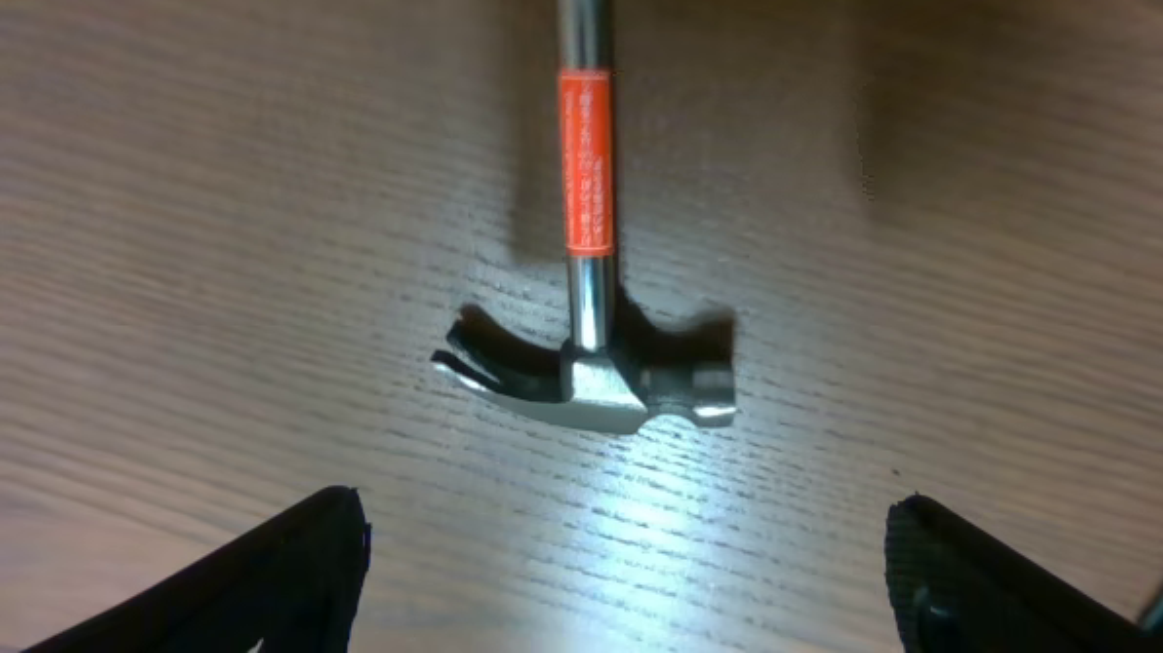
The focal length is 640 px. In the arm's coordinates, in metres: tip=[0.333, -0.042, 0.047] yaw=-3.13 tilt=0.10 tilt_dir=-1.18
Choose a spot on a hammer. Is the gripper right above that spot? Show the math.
Hammer: at (627, 373)
Going straight down, the gripper lands at: (632, 389)
Error right in the image ≈ -0.001 m
Error up in the image ≈ 0.003 m
Image right, in the arm's axes = (cos(yaw), sin(yaw)) = (cos(-3.13), sin(-3.13)) = (-1.000, -0.012)
Image up, in the arm's axes = (-sin(yaw), cos(yaw)) = (0.012, -1.000)
Move = error right × image right + error up × image up = -0.001 × (-1.000, -0.012) + 0.003 × (0.012, -1.000) = (0.001, -0.003) m
Target = tip + move = (0.333, -0.042) + (0.001, -0.003) = (0.334, -0.045) m
Length of the move = √(0.001² + (-0.003)²) = 0.003 m
Lined up (within 0.02 m)? 0.003 < 0.02, so yes
